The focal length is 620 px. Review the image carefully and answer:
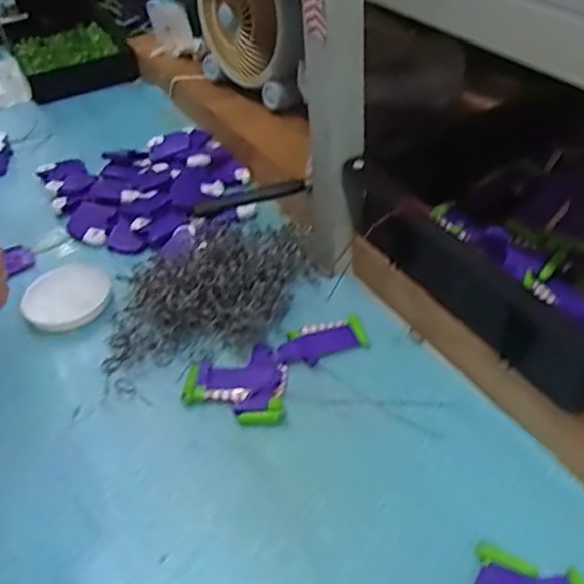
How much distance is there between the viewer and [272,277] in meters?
0.673

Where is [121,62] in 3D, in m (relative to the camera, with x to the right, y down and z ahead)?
(-0.331, -0.449, 1.194)

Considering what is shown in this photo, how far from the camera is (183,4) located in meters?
1.047

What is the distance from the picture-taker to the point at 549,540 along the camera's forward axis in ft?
1.559

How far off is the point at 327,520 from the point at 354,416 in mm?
97

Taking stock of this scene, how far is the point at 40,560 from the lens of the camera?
0.505 meters

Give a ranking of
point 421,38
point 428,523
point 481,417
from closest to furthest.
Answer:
point 428,523, point 481,417, point 421,38

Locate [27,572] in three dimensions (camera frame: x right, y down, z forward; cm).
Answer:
(-19.5, 20.6, 49.9)

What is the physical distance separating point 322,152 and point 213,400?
25.9 centimetres

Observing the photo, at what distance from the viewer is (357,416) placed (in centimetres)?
57.2

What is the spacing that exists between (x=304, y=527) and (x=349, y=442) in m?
0.082

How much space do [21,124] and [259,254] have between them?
624 millimetres

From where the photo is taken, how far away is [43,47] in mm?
1219

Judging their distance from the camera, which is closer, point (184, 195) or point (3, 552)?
point (3, 552)

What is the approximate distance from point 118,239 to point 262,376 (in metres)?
0.292

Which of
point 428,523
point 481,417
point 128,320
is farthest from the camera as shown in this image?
point 128,320

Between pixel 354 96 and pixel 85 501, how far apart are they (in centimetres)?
42.1

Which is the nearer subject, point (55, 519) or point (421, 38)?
point (55, 519)

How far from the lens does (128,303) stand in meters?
0.674

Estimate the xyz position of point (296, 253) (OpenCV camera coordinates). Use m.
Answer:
(0.005, -0.045, 0.705)

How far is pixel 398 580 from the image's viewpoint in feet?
1.533

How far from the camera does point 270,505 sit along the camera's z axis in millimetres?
525

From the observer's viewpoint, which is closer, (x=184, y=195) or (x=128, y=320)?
(x=128, y=320)
